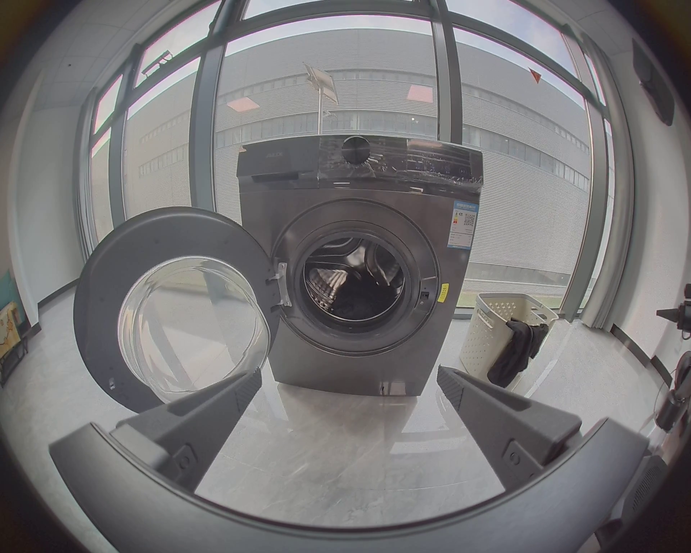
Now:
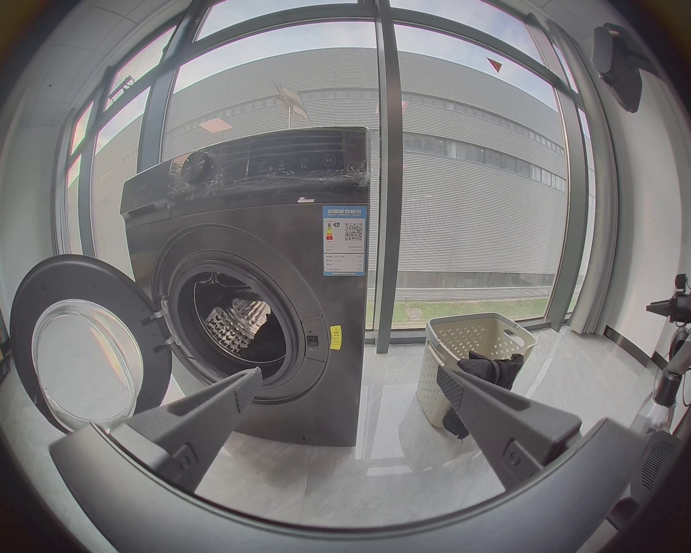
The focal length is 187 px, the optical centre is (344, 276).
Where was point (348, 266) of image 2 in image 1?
[463, 242]
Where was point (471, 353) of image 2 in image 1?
[512, 318]
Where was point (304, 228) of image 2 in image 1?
[440, 213]
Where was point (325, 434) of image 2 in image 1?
[402, 383]
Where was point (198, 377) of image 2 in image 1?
[297, 334]
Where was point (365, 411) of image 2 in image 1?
hidden
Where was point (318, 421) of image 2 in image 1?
[403, 369]
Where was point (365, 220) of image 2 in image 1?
[476, 214]
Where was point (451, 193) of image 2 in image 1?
[493, 190]
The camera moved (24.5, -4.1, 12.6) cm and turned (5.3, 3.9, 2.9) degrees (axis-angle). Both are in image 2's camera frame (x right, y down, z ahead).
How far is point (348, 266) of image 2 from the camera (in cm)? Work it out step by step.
Same point in image 1: (463, 242)
Lens distortion: too large to triangulate
Depth ≈ 29.9 cm
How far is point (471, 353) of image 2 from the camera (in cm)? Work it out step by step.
Same point in image 1: (512, 318)
Lens distortion: too large to triangulate
Depth ≈ 46.2 cm
